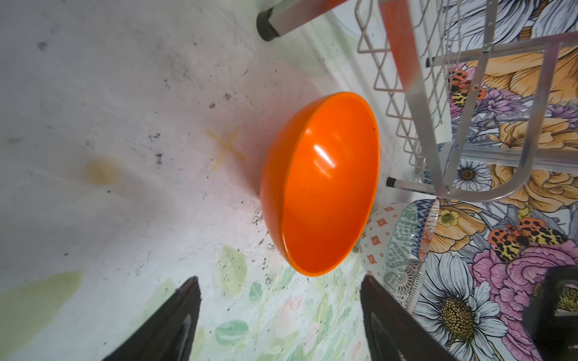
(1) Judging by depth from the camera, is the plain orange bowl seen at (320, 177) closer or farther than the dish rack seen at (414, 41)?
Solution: Farther
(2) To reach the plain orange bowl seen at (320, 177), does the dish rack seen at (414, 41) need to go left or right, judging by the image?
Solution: Left
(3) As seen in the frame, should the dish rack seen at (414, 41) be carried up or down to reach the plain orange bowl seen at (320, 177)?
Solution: Down
